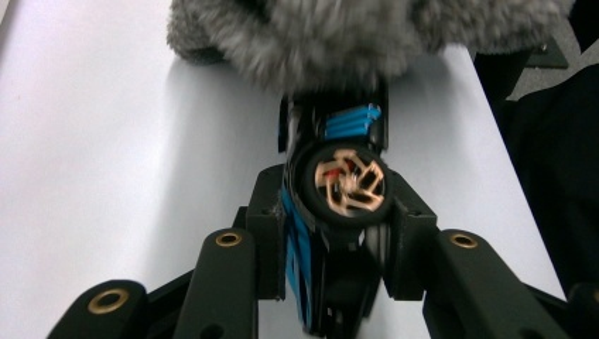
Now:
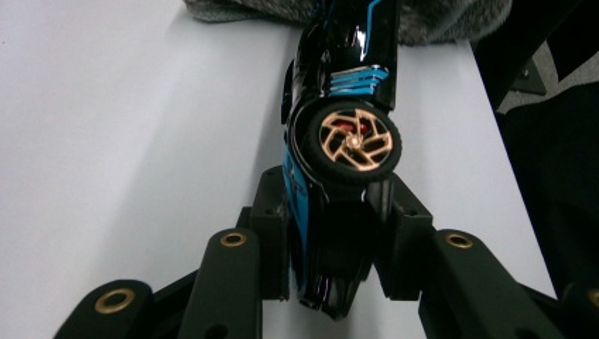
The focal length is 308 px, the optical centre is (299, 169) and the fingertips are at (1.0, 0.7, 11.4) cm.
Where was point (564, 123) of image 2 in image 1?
[577, 110]
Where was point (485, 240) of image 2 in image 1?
[489, 239]
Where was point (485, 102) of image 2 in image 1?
[483, 104]
